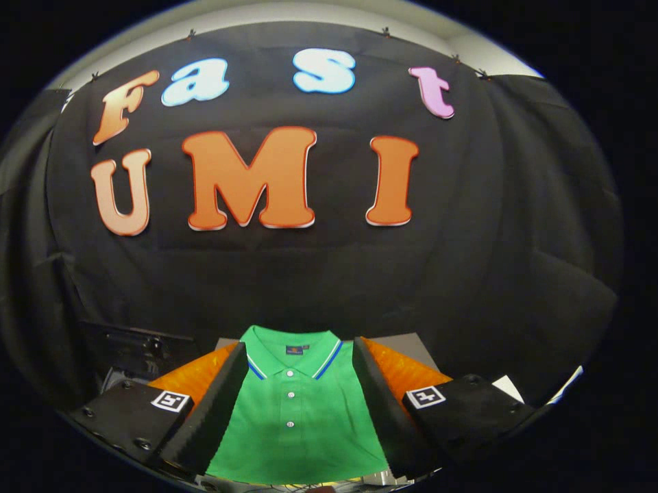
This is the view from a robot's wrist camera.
* **estimated 3D distance, point (x=211, y=102) to point (x=367, y=153) (m):** 0.45
* **point-to-point distance point (x=153, y=268)–point (x=266, y=165) (m):** 0.49
* **sensor-to-point (x=225, y=205) distance (m):** 0.51
* **point (x=192, y=145) depth (m):** 0.41
